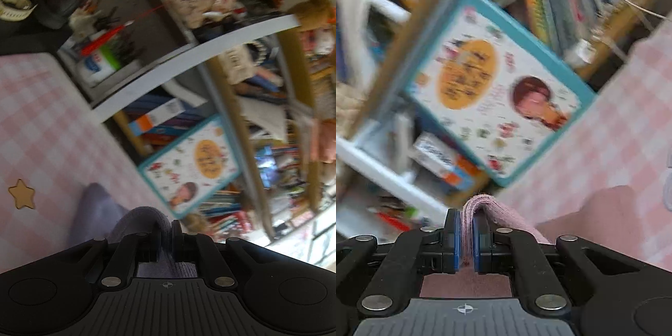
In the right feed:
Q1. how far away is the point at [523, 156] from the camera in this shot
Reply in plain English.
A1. The distance between the lens and the point at [523, 156] is 21.3 inches.

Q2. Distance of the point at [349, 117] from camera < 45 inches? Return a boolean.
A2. true

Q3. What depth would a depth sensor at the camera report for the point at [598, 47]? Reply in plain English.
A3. Seen from the camera, the point at [598, 47] lies at a depth of 17.7 inches.

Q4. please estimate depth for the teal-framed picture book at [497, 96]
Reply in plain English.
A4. The teal-framed picture book at [497, 96] sits 20.1 inches from the camera.

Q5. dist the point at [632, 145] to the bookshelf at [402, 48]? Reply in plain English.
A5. Measured in 3D, the distance from the point at [632, 145] to the bookshelf at [402, 48] is 16.6 inches.

